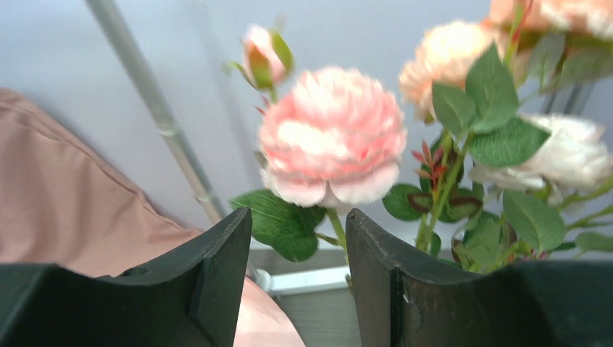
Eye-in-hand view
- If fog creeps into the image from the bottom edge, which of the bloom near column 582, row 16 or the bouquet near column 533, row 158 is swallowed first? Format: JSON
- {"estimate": "the bouquet"}
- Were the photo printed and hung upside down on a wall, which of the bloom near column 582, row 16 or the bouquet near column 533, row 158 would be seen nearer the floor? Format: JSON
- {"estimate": "the bloom"}
